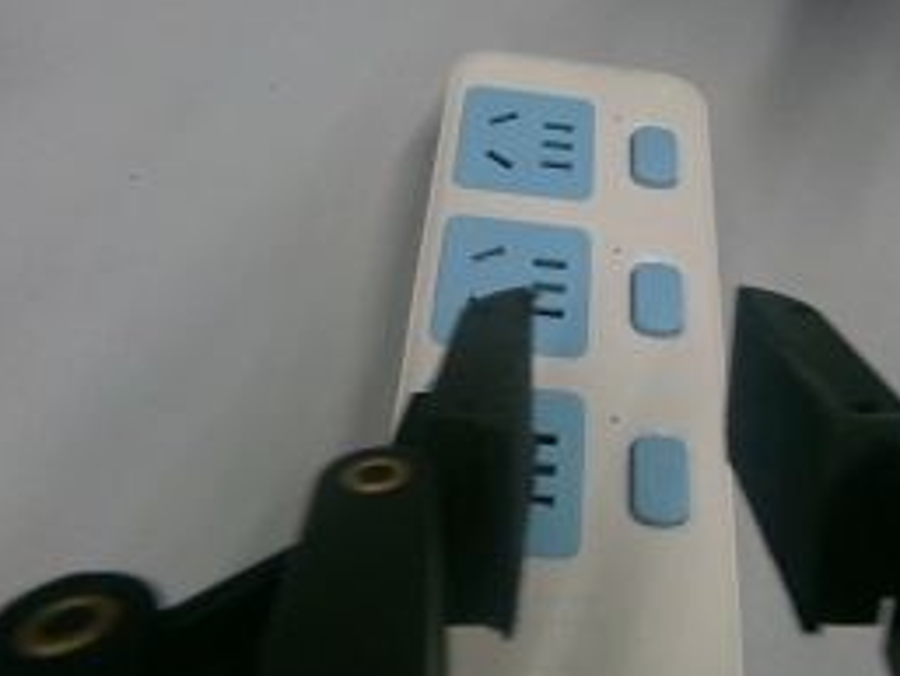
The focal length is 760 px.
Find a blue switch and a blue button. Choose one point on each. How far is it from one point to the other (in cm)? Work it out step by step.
Blue switch: at (653, 274), depth ≈ 17.7 cm
Blue button: at (660, 453), depth ≈ 15.7 cm
Offset in the image plane ≈ 3.7 cm
Depth offset = 17.7 - 15.7 = 2.0 cm
Straight-line distance = sqrt(offset in the image plane^2 + depth offset^2) = sqrt(3.7^2 + 2.0^2) = 4.2 cm
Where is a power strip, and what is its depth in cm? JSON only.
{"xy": [572, 190], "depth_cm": 18.7}
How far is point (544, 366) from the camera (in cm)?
16.3
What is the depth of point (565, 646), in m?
0.137
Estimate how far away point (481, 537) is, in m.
0.078
